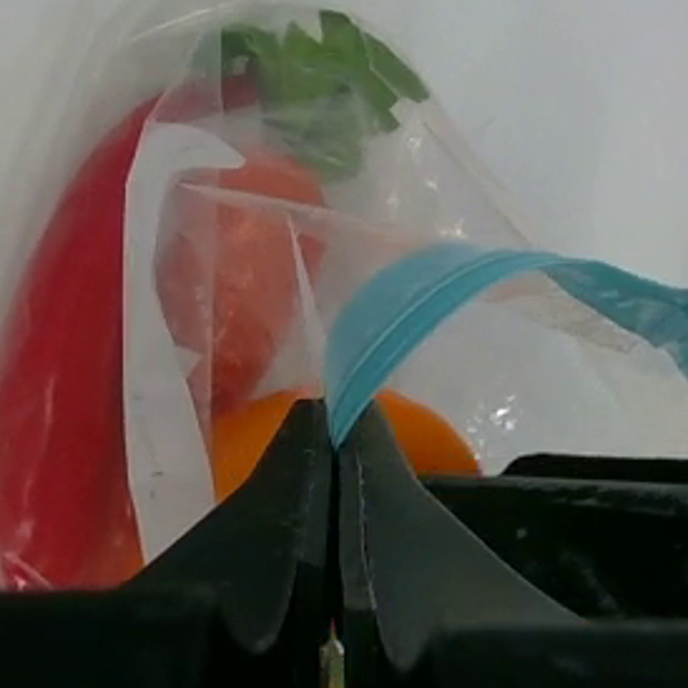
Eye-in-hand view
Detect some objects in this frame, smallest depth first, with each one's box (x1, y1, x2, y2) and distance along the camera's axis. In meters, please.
green leaf: [218, 25, 279, 73], 0.279 m
green leaf: [279, 60, 334, 110], 0.291 m
green leaf: [281, 23, 326, 73], 0.291 m
green leaf: [266, 103, 364, 181], 0.297 m
green leaf: [319, 10, 367, 68], 0.300 m
green leaf: [357, 70, 399, 131], 0.308 m
green leaf: [362, 33, 429, 103], 0.309 m

